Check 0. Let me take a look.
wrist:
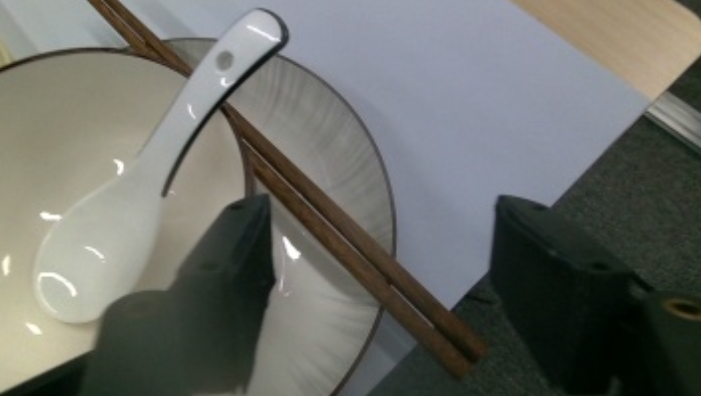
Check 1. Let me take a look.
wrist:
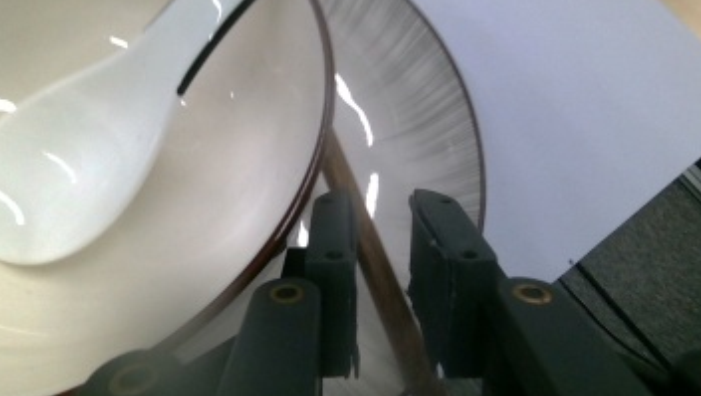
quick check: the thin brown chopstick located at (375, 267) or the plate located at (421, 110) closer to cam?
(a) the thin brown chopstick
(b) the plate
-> a
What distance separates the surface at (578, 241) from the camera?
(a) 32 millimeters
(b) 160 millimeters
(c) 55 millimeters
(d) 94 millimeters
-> b
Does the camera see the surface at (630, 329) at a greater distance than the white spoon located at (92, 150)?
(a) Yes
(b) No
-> a
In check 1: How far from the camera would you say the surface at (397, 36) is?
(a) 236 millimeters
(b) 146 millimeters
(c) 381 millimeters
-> b
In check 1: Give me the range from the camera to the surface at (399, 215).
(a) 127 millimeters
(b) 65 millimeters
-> a
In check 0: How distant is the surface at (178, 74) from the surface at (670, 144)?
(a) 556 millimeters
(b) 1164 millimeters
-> b
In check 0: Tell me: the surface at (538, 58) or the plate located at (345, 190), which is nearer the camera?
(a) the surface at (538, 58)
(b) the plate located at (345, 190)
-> b
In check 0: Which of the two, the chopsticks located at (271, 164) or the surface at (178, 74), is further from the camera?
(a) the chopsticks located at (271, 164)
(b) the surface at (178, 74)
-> a
